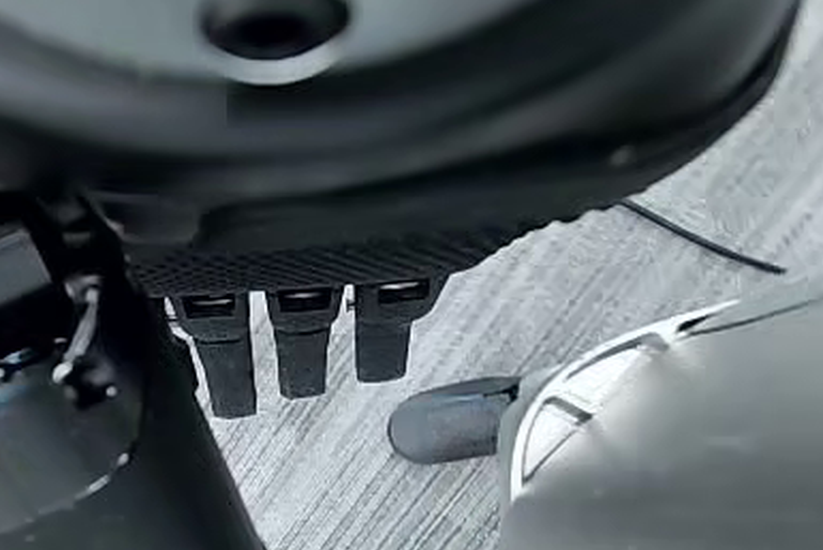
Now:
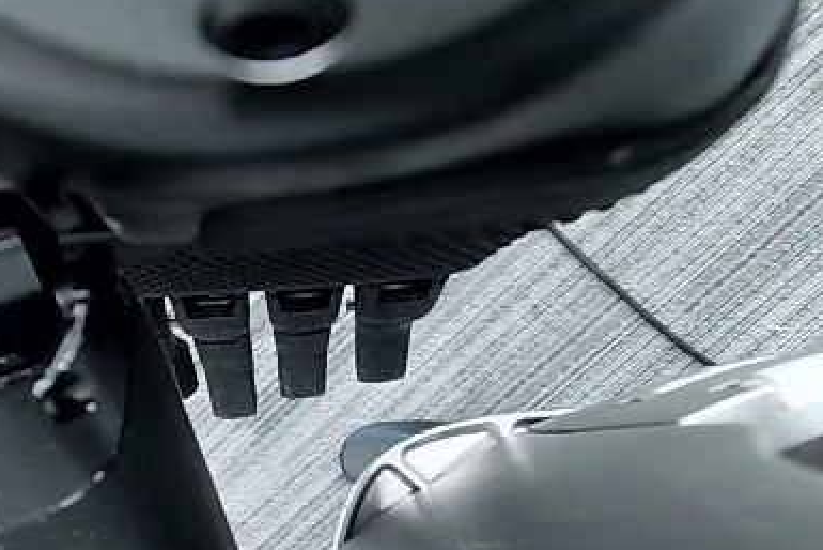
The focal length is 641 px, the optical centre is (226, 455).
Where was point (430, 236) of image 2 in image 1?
on the gripper
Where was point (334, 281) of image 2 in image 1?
on the gripper
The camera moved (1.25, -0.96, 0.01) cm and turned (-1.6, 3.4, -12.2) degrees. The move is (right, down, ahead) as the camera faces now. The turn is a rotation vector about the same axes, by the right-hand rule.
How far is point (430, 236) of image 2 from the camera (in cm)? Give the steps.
In image 1: it moves with the camera, so can't triangulate
Depth by eye: about 6.6 cm
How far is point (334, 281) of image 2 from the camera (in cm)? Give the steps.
In image 1: it moves with the camera, so can't triangulate
Depth by eye: about 8.3 cm
